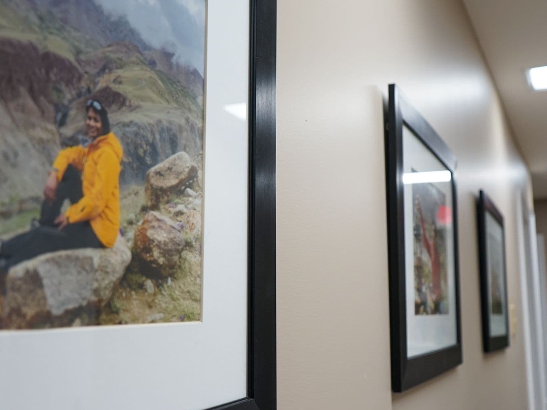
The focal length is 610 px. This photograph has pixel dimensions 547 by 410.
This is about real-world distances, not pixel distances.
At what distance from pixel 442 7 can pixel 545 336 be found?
4965 mm

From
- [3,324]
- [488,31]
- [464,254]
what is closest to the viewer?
[3,324]

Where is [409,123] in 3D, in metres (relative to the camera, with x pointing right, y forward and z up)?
(0.29, 1.30, 0.17)

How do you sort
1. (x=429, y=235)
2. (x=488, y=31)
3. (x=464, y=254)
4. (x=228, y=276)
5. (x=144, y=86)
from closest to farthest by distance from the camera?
(x=144, y=86) < (x=228, y=276) < (x=429, y=235) < (x=464, y=254) < (x=488, y=31)

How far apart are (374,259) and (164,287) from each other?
64cm

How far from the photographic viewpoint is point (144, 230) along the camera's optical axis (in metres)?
0.49

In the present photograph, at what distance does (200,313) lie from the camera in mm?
563

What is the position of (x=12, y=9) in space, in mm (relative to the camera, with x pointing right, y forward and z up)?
(-164, 390, 123)

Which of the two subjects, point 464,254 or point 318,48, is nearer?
point 318,48

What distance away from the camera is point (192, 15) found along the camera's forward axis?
585 mm

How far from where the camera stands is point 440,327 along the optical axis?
1467 mm

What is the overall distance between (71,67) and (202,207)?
0.19m

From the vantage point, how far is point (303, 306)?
80 centimetres

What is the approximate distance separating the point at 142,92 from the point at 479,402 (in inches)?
75.0

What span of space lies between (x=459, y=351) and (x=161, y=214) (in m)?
1.33

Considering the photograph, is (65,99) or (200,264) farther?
(200,264)

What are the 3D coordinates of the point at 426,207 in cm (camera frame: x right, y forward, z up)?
(36, 143, -1)

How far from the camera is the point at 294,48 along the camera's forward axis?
0.83 metres

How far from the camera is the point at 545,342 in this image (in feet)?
19.6

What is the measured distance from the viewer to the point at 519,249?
152 inches

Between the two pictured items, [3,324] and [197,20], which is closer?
[3,324]

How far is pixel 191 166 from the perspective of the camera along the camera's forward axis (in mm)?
563

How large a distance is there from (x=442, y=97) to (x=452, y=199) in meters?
0.32
